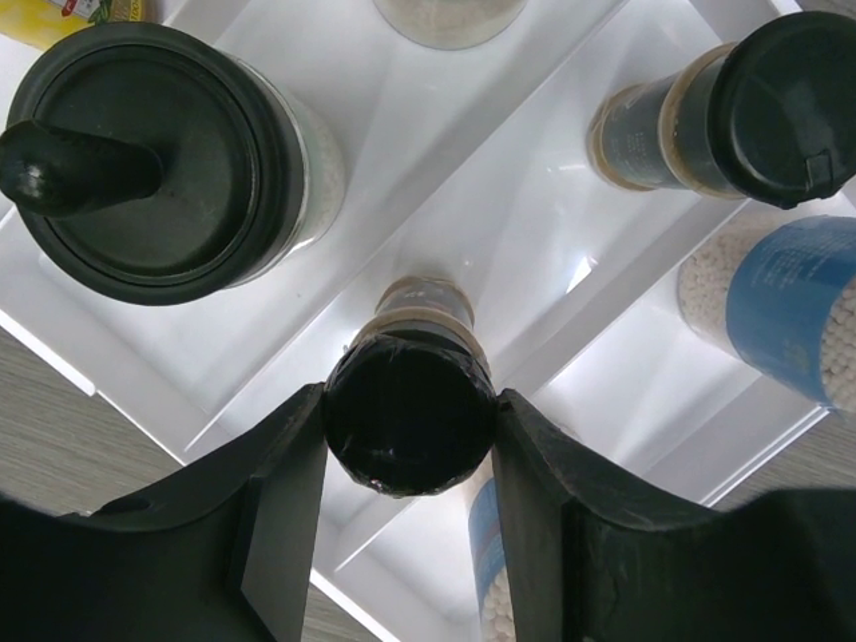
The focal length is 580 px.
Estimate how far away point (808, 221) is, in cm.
19.0
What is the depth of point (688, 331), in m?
0.249
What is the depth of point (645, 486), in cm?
8.2
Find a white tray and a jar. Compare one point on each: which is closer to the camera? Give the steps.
White tray: pixel (482, 206), depth: about 23.6 cm
Jar: pixel (171, 201), depth: about 12.6 cm
Comparison: 12.6 < 23.6
Closer to the camera: jar
